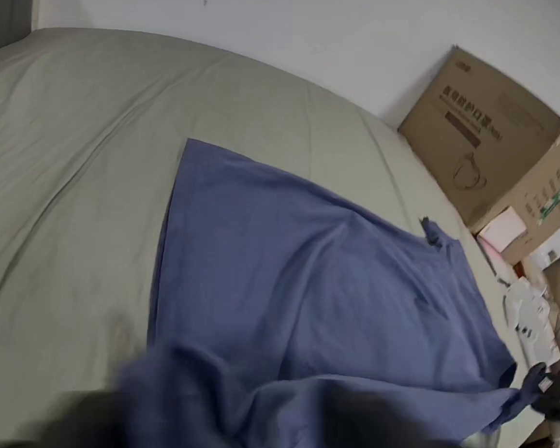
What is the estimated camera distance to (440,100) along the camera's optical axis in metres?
0.953

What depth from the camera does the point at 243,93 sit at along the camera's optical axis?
0.550 metres

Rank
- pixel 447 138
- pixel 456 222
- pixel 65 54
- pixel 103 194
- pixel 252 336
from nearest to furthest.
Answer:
pixel 252 336 < pixel 103 194 < pixel 65 54 < pixel 456 222 < pixel 447 138

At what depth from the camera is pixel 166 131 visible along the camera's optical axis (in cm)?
33.2

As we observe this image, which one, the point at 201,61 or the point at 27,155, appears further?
the point at 201,61

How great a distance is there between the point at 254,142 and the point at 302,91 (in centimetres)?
47.7

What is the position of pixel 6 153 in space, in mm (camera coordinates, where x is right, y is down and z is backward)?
(-292, -97, -195)

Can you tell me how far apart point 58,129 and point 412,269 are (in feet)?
1.668

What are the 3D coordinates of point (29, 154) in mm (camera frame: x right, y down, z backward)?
(-263, -90, -209)

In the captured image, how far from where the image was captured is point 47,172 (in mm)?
205

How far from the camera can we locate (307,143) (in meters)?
0.496

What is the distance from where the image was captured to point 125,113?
326mm

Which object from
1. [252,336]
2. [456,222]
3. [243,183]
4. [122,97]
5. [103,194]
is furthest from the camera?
[456,222]

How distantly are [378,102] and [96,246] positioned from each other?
3.888ft

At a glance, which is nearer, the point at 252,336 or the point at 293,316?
the point at 252,336

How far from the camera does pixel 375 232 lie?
389 mm

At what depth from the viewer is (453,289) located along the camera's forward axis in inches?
16.09

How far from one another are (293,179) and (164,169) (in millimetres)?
171

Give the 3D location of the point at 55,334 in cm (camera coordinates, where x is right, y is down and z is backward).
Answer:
(-14.4, 6.7, -12.6)

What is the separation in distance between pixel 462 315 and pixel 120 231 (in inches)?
19.17

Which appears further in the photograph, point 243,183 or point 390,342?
point 243,183

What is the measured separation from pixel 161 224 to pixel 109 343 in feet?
0.379

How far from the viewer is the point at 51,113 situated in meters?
0.267
